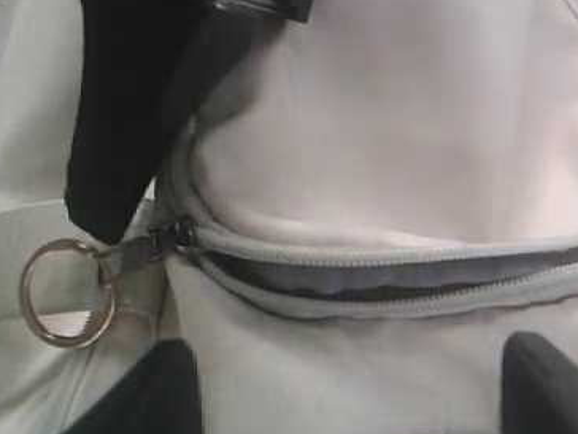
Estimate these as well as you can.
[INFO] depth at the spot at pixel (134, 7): 7.8 in
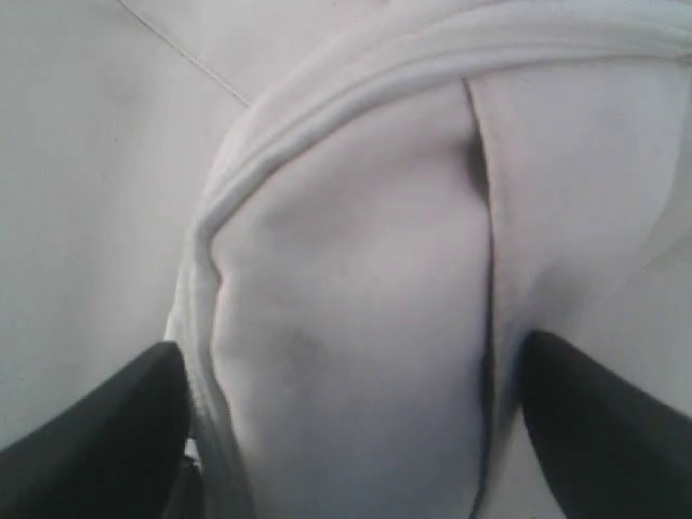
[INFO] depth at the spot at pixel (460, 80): 4.4 in
